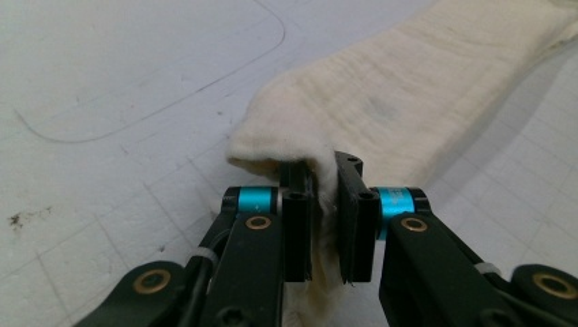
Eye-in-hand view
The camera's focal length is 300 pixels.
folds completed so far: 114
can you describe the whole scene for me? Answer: a black gripper with shiny blue bits is pinching the edge of a cream cloth. the cloth stretches away towards the upper right over a pale surface. the surface has faint grid lines, a curved line drawn on it and a few dark smudges.
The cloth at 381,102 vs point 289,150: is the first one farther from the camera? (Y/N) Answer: Y.
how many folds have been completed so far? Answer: 114 folds
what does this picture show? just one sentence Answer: a black and blue robot gripper is holding the end of a cream cloth over a whitish surface marked with thin lines.
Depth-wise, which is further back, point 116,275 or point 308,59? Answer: point 308,59
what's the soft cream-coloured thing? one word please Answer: cloth
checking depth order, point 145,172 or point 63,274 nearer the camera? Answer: point 63,274
